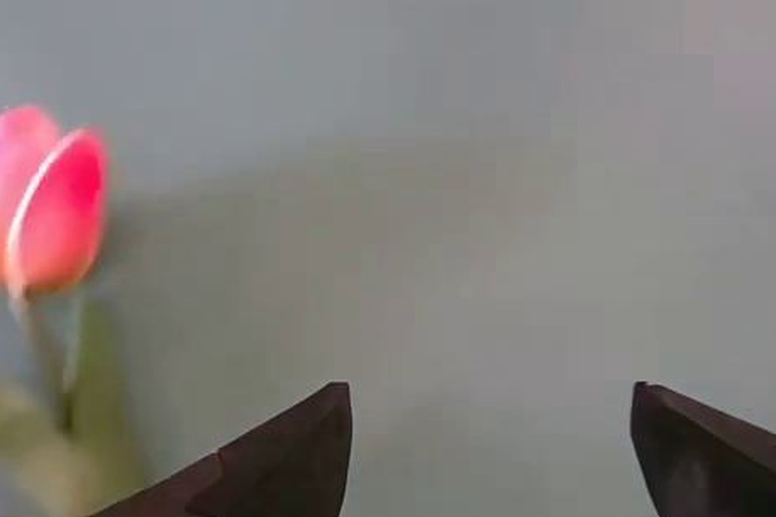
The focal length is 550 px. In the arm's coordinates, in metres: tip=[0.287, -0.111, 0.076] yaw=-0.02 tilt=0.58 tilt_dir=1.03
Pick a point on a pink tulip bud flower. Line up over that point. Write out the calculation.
Pink tulip bud flower: at (19, 212)
Spot straight below the gripper: (404, 400)
Offset right in the image: about -0.105 m
Offset up in the image: about 0.047 m
Image right, in the arm's axes = (cos(yaw), sin(yaw)) = (cos(-0.02), sin(-0.02)) = (1.000, -0.020)
Image up, in the arm's axes = (-sin(yaw), cos(yaw)) = (0.020, 1.000)
Move = offset right * image right + offset up * image up = -0.105 * (1.000, -0.020) + 0.047 * (0.020, 1.000) = (-0.104, 0.049) m
Goal = tip + move = (0.287, -0.111) + (-0.104, 0.049) = (0.183, -0.062) m
Length of the move = sqrt((-0.104)^2 + 0.049^2) = 0.115 m
Lined up before the move (within 0.02 m)? 0.115 >= 0.02, so no
